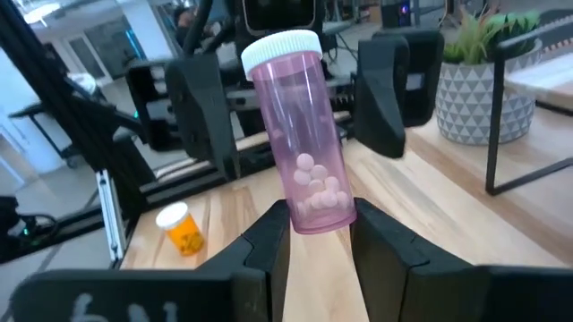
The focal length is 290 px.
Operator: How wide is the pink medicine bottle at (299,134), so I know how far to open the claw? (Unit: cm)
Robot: Just about 2 centimeters.
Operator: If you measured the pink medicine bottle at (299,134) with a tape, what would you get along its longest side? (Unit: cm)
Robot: I'd guess 6 centimeters.
